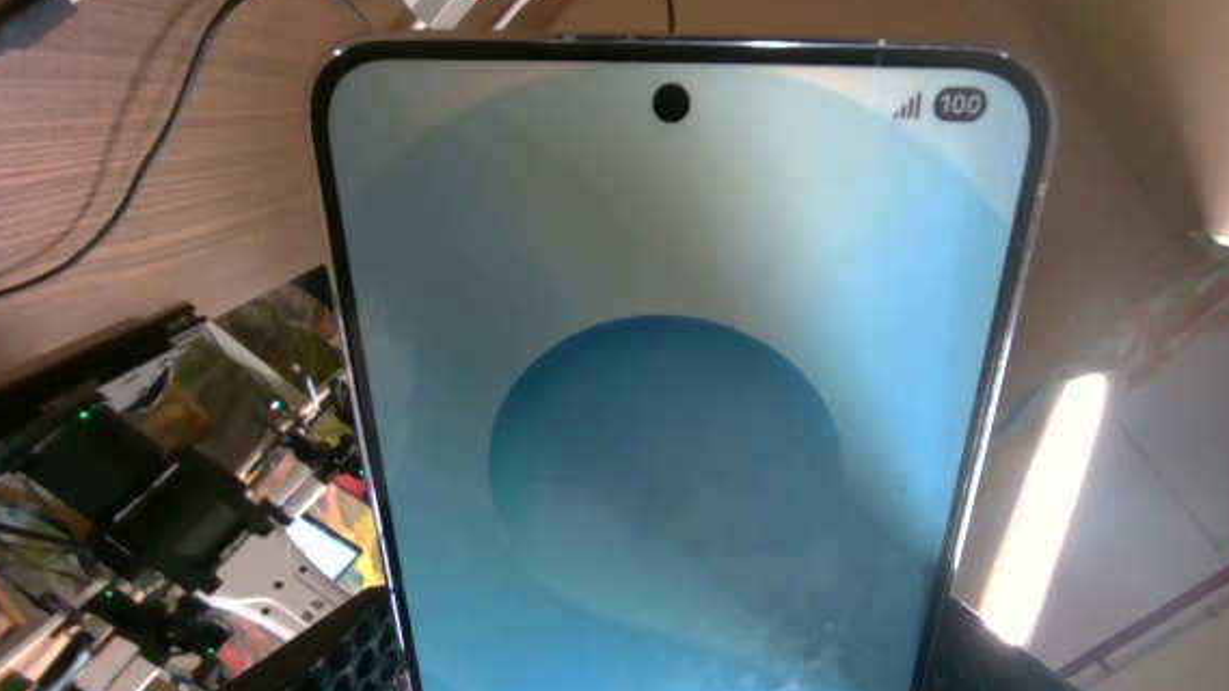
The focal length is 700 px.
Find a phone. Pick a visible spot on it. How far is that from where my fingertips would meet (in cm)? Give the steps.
Where the fingertips would meet: pixel (659, 625), depth ≈ 9.5 cm
Phone: pixel (677, 236), depth ≈ 7.2 cm
Ahead = object depth - fingertip depth = 7.2 - 9.5 = -2.3 cm
Right of the fingertips ≈ 0.2 cm
Down from the fingertips ≈ -4.8 cm
Straight-line distance = √(ahead² + right² + down²) = √((-2.3)² + 0.2² + (-4.8)²) = 5.3 cm
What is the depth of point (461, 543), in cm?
8.7
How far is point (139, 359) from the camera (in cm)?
51.8
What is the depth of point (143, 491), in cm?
46.4
